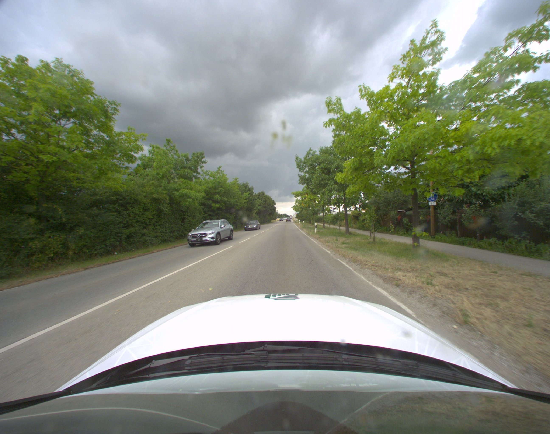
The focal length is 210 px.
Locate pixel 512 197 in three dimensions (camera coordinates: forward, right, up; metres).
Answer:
(10.32, 11.69, 0.93)

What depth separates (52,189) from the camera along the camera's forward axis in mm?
9384

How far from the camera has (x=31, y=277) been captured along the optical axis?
6.23m

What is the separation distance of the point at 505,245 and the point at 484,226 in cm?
147

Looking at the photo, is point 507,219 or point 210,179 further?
point 210,179

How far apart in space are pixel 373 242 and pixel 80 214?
1369cm

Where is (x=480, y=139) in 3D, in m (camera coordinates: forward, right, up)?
(4.85, 4.75, 1.77)

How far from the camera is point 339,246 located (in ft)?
31.1

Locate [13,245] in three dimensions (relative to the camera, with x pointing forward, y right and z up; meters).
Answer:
(7.44, -9.59, -1.06)

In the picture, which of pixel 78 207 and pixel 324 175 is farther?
pixel 324 175

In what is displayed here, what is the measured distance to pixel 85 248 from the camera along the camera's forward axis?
31.2ft

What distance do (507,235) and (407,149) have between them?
26.8ft

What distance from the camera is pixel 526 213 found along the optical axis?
7.85 m

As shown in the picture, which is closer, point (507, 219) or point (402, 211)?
point (507, 219)

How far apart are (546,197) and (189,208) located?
75.0 feet

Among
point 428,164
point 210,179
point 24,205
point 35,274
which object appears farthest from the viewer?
point 210,179

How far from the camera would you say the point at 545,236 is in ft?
25.7

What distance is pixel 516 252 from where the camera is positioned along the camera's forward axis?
8330 millimetres

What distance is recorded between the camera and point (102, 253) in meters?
10.4

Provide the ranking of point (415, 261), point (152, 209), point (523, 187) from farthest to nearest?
point (152, 209) > point (523, 187) > point (415, 261)

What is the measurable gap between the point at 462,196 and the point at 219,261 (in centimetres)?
1403

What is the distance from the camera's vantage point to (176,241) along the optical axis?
1572cm

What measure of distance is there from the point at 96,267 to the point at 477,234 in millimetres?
16805
